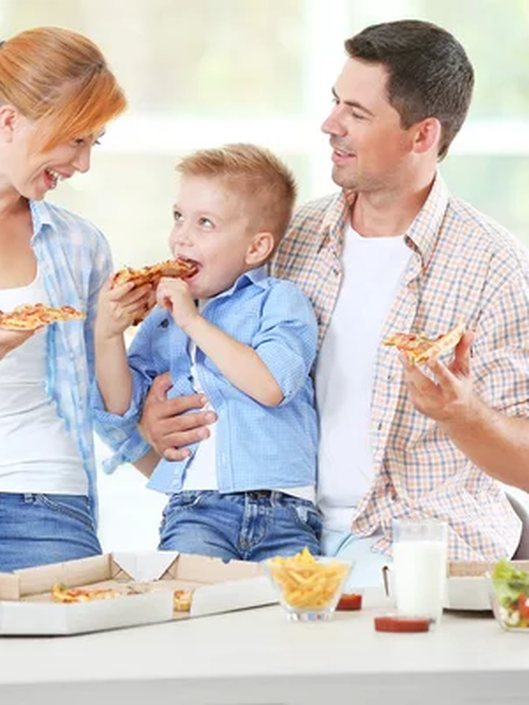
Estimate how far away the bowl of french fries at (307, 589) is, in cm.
359.9
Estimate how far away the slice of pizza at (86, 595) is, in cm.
365.6
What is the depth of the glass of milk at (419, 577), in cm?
358.6
